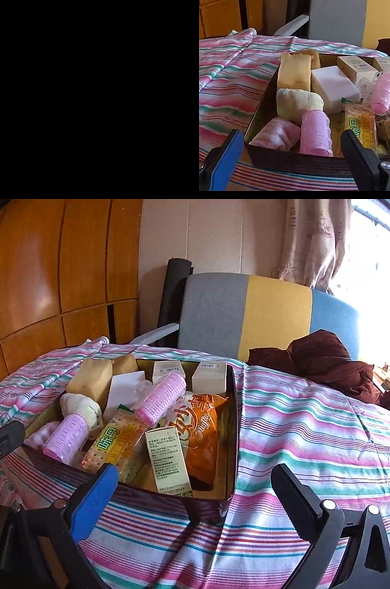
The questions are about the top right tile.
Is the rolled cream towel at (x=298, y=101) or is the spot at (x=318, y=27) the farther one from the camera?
The spot at (x=318, y=27).

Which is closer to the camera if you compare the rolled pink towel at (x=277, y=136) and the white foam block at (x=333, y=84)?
The rolled pink towel.

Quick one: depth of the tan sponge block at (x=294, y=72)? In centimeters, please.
28.2 centimeters.

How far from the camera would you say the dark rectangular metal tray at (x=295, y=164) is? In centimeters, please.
19.0 centimeters.

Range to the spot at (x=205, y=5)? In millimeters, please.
765 millimeters.

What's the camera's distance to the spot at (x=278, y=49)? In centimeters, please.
54.4 centimeters.

